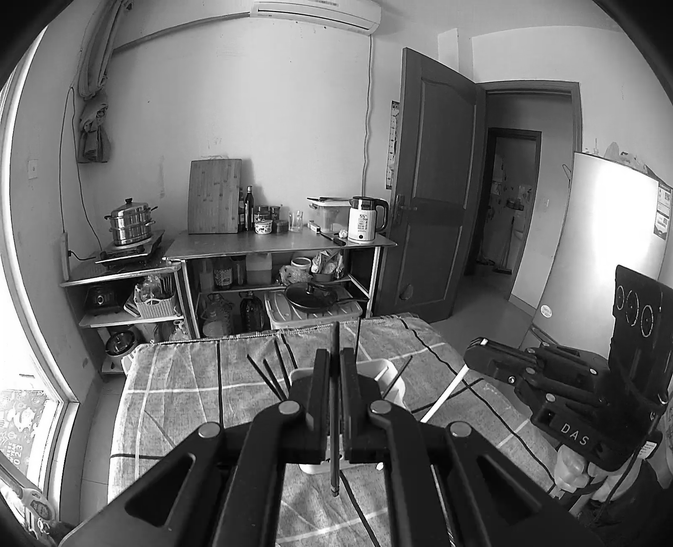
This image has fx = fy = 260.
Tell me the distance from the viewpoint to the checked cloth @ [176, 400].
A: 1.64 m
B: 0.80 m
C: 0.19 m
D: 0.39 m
D
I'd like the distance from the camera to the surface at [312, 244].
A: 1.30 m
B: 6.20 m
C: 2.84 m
A
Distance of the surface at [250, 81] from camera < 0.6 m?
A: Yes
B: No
B
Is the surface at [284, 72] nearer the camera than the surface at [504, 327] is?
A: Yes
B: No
A
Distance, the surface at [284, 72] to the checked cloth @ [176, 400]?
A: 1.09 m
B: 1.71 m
B
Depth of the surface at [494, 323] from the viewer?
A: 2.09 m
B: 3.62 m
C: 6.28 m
A
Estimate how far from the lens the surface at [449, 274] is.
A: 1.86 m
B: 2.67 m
A
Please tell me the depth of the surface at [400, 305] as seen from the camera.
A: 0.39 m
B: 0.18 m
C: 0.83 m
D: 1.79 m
D
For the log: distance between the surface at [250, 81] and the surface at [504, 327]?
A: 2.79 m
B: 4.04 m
A
